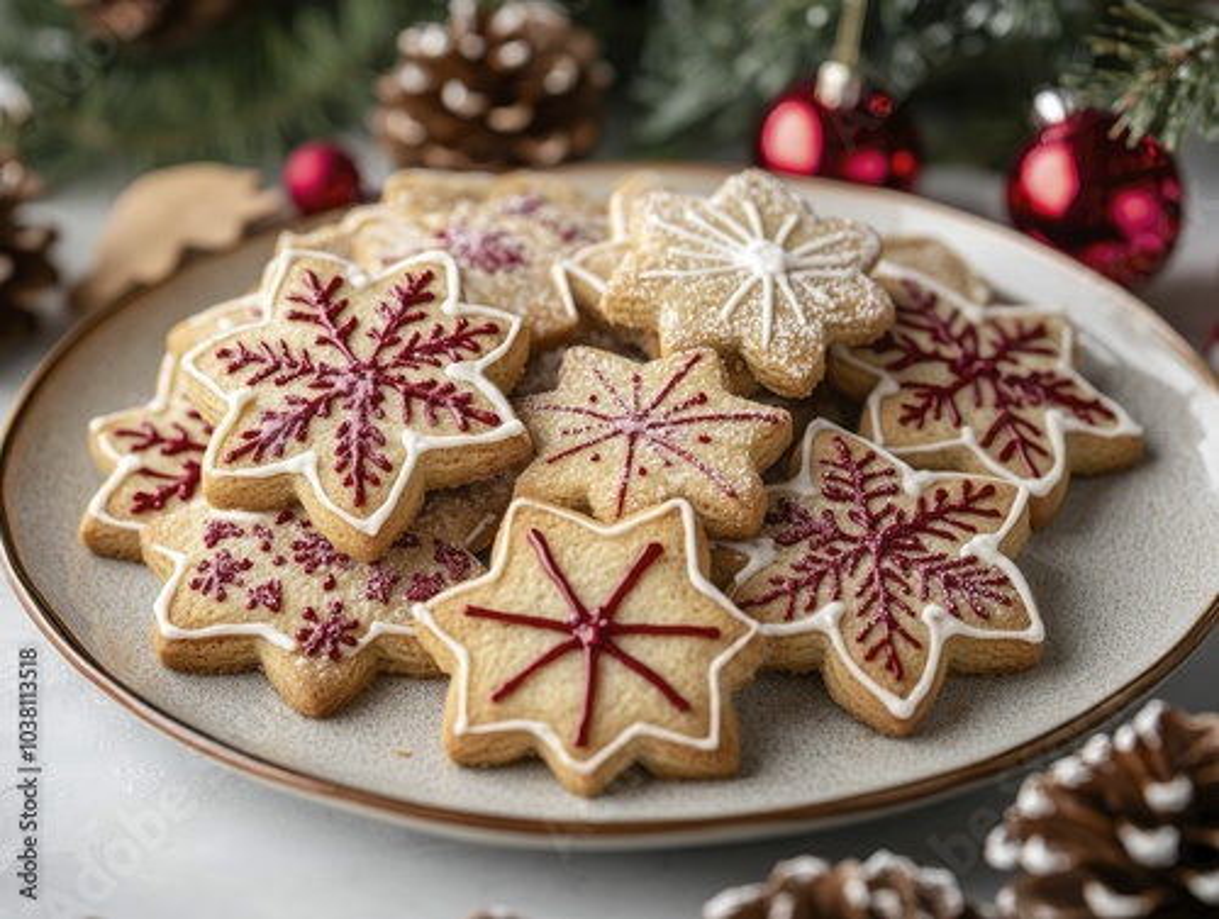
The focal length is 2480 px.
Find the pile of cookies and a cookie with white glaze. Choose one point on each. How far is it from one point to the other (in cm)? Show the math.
Pile of cookies: pixel (600, 464), depth ≈ 52.6 cm
Cookie with white glaze: pixel (749, 279), depth ≈ 55.9 cm
Offset in the image plane ≈ 5.3 cm
Depth offset = 55.9 − 52.6 = 3.3 cm
Total distance = √(offset in the image plane² + depth offset²) = √(5.3² + 3.3²) = 6.2 cm
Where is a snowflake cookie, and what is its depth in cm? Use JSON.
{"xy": [357, 396], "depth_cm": 53.0}
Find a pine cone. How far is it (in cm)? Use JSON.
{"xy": [847, 893], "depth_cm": 44.0}
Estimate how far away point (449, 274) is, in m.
0.55
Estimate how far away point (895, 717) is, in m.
0.50
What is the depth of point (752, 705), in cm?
50.9
